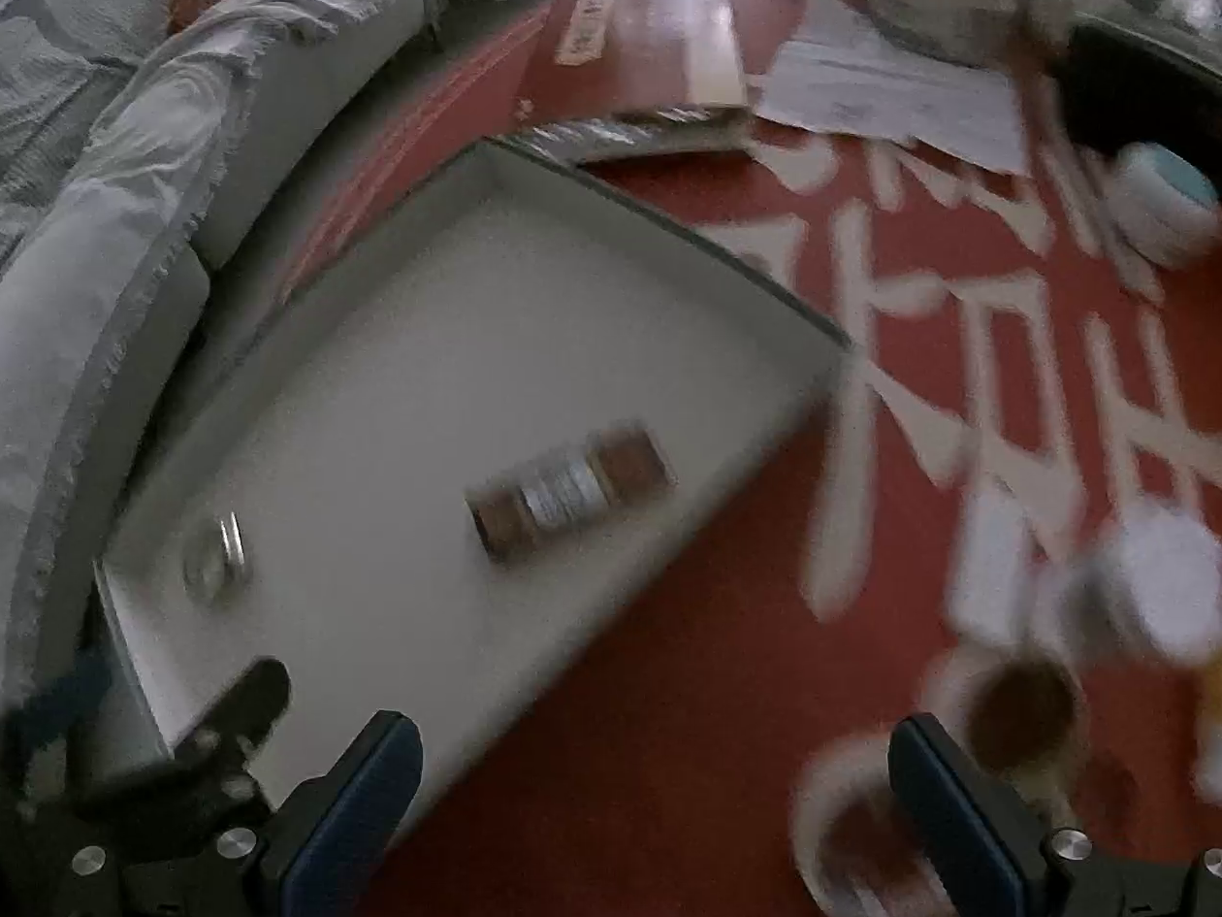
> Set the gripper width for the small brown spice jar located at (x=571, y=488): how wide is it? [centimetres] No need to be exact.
Approximately 3 centimetres
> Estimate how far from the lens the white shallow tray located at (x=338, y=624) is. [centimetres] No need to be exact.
Approximately 20 centimetres
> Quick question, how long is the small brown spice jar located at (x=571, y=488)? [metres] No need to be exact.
Approximately 0.07 metres
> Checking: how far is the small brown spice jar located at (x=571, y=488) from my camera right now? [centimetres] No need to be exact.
Approximately 19 centimetres
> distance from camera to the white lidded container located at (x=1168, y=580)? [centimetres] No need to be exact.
Approximately 11 centimetres
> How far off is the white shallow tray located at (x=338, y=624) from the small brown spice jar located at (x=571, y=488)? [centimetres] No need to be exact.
Approximately 10 centimetres
